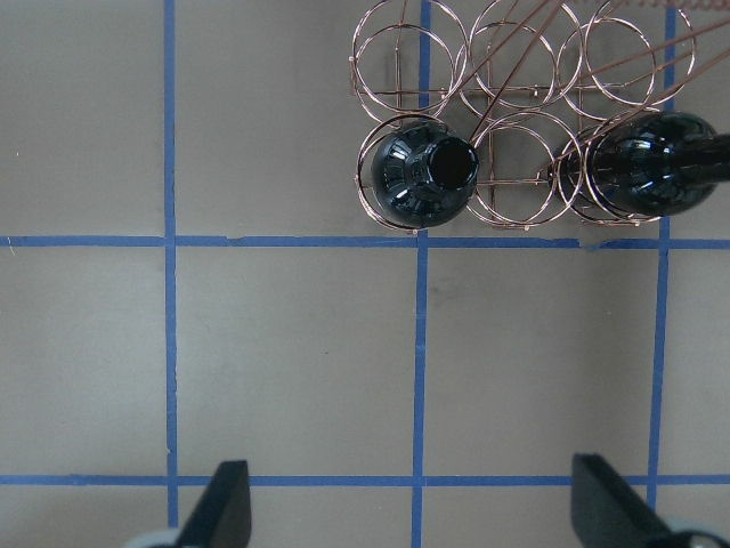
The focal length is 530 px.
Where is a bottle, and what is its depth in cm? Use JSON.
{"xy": [424, 168], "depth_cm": 26.5}
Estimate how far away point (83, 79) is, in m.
0.496
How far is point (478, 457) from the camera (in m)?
0.527
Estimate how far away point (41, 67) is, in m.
0.495
